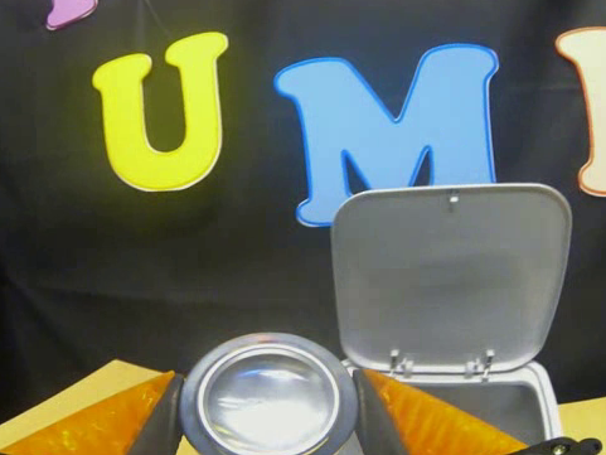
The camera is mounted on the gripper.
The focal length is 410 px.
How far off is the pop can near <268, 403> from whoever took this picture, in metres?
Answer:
0.120 m
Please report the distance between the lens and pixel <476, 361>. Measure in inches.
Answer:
12.6 in
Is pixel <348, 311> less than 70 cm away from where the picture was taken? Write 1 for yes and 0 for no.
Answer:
1
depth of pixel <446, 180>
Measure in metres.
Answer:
0.565 m
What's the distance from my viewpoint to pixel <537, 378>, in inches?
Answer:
11.4 in
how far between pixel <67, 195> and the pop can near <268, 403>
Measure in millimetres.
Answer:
797 mm
